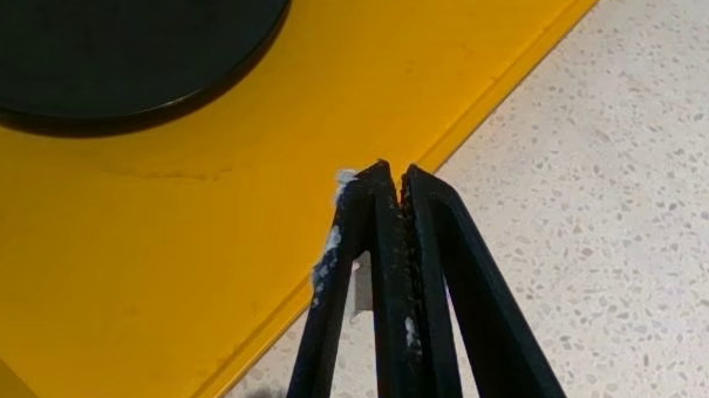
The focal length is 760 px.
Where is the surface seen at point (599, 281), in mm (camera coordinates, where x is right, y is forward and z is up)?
(108, 338, -37)

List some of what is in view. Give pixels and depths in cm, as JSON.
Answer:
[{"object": "yellow tray", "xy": [138, 345], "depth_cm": 31.4}]

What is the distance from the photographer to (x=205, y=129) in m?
0.368

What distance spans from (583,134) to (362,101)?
0.109 m

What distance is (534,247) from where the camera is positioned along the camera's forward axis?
0.346m

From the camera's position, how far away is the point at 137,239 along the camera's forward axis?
0.338m

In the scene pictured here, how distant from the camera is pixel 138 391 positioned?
304mm

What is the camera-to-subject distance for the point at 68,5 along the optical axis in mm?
390

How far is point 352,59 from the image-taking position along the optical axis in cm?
39.4

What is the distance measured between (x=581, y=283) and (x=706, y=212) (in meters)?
0.073

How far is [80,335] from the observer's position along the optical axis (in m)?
0.315

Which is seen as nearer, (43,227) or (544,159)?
(43,227)

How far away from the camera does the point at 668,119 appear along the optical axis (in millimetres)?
384

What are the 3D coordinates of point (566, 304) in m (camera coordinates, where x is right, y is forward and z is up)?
(0.092, 0.333, -0.046)

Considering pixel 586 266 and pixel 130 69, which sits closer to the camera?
pixel 586 266

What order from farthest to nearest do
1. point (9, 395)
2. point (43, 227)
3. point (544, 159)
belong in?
point (544, 159) > point (43, 227) > point (9, 395)

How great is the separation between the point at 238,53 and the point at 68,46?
0.086m

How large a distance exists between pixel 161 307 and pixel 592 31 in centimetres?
26.4
